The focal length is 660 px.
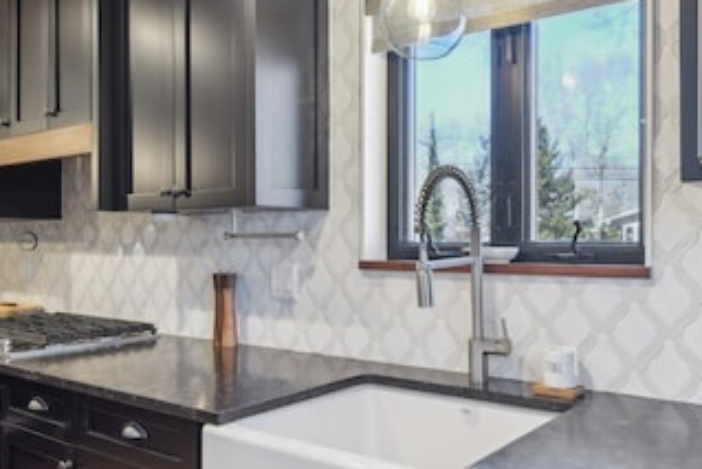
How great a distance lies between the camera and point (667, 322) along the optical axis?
1476 millimetres

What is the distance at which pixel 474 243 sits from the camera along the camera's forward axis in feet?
5.51

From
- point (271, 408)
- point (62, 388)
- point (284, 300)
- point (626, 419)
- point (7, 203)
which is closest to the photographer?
point (626, 419)

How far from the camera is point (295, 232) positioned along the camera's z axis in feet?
7.48

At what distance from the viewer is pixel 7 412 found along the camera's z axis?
219 centimetres

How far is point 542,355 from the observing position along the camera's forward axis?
169 cm

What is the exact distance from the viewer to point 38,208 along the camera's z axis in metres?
3.26

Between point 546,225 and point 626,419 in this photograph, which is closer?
point 626,419

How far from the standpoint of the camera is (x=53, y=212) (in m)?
3.29

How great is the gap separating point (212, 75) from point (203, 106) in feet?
0.33

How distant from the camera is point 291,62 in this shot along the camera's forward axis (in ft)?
6.85

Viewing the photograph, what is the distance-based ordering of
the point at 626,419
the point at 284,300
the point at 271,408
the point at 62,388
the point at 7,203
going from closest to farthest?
the point at 626,419
the point at 271,408
the point at 62,388
the point at 284,300
the point at 7,203

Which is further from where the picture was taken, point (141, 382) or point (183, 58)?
point (183, 58)

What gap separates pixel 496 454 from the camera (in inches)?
45.0

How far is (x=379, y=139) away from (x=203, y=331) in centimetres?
104

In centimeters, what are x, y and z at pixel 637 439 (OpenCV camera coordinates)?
(55, 39, 120)

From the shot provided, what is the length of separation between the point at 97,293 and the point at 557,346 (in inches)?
85.2

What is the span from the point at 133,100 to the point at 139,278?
2.64 ft

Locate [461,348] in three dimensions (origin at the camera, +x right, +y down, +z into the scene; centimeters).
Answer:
(32, 32, 185)

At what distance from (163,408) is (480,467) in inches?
33.7

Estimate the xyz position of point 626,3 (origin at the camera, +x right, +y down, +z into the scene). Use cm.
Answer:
(72, -60, 164)

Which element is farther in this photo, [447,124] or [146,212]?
[146,212]

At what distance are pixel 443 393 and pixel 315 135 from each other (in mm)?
940
